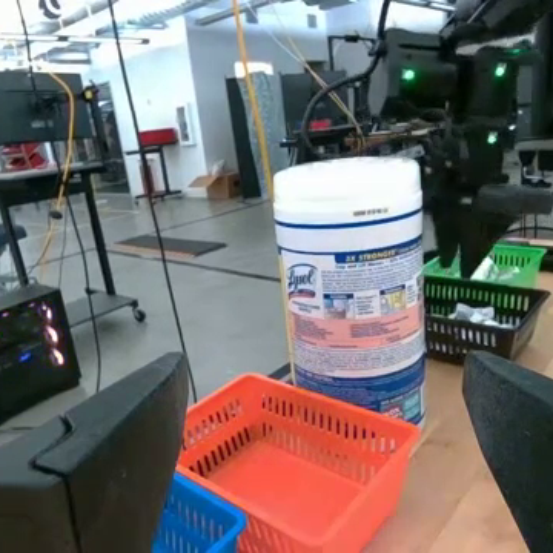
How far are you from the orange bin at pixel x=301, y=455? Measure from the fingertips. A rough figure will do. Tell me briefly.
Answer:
Roughly 29 cm.
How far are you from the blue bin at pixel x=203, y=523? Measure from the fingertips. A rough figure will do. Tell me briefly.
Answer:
Roughly 20 cm.
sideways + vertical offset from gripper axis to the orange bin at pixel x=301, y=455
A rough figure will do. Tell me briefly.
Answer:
It's 1 cm right and 20 cm down.
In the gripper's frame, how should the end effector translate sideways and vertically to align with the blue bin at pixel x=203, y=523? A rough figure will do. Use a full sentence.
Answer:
It's 5 cm left and 16 cm down in the gripper's frame.
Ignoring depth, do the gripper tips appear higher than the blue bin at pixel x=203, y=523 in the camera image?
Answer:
Yes.
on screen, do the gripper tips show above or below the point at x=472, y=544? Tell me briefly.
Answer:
The gripper tips appear above the point at x=472, y=544 in the photo.
